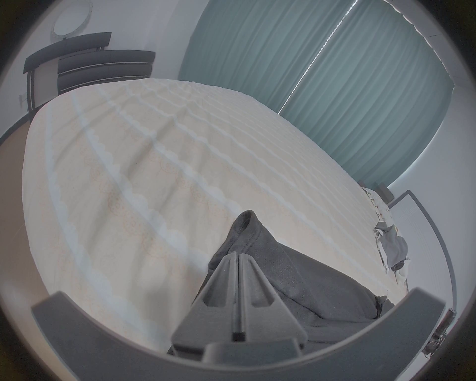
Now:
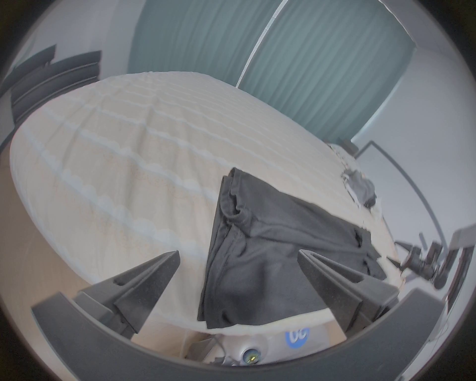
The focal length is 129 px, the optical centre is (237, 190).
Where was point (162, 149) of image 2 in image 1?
[160, 176]
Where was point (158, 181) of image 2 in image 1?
[134, 224]
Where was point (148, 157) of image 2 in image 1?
[138, 185]
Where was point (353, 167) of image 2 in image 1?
[387, 219]
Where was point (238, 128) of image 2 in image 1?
[269, 161]
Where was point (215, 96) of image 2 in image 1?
[253, 118]
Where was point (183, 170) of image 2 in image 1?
[174, 215]
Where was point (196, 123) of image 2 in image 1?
[219, 147]
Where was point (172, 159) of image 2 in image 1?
[167, 194]
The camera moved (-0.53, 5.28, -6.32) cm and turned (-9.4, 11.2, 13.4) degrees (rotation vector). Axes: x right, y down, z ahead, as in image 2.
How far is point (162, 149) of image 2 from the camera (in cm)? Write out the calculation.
Same point in image 1: (160, 176)
Lens distortion: too large to triangulate
Depth by eye ~ 18.4 cm
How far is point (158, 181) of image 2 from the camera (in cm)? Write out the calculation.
Same point in image 1: (134, 224)
Lens distortion: too large to triangulate
Depth by eye ~ 14.9 cm
